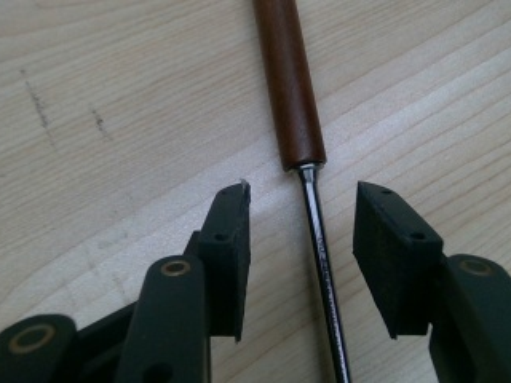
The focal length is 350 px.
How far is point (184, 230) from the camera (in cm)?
14.0
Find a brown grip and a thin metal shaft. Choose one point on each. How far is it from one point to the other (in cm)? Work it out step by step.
Brown grip: pixel (281, 42), depth ~ 13.5 cm
Thin metal shaft: pixel (307, 171), depth ~ 12.9 cm
Difference across the image ~ 5.2 cm
Depth difference = 13.5 - 12.9 = 0.6 cm
Straight-line distance = sqrt(difference across the image**2 + depth difference**2) = sqrt(5.2**2 + 0.6**2) = 5.2 cm
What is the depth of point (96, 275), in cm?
13.7
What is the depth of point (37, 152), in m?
0.145
